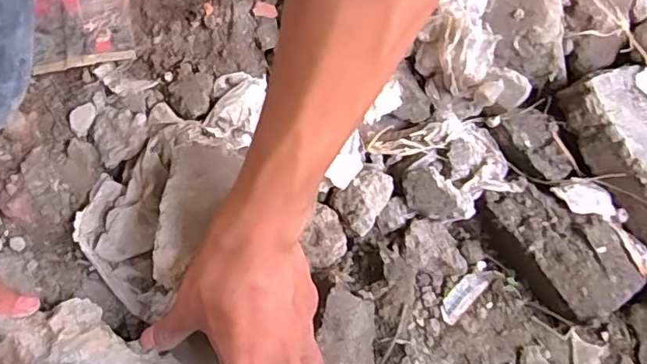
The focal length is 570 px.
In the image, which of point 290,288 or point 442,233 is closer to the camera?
point 290,288

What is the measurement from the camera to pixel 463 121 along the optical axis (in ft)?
1.649

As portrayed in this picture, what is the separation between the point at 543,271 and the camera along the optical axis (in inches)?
17.37

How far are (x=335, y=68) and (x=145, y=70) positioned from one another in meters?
0.245

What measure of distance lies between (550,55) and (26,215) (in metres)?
0.441

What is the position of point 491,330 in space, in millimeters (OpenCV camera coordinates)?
(128, 113, 457)

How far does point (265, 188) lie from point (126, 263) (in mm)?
188

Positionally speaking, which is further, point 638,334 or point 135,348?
point 638,334

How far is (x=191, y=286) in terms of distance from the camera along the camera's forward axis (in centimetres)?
34.5

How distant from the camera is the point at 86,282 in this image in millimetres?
427

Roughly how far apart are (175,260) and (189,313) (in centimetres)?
3.6

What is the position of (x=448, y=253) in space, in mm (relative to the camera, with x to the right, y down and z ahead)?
(97, 55, 458)

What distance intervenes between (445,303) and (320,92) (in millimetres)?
254

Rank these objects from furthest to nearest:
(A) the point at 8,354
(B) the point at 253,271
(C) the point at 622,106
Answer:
(C) the point at 622,106 > (A) the point at 8,354 > (B) the point at 253,271

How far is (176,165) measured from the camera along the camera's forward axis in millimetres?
384

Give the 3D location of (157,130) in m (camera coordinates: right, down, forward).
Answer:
(-0.128, -0.040, 0.428)

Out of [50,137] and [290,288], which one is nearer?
[290,288]

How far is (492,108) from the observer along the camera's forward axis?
0.483 metres

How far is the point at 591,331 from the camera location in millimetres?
449

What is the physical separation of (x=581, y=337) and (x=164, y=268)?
31.3 cm

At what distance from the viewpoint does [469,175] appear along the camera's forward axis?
1.575 ft

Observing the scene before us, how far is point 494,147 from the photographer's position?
49.8 cm

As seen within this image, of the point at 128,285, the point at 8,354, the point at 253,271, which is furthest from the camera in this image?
the point at 128,285
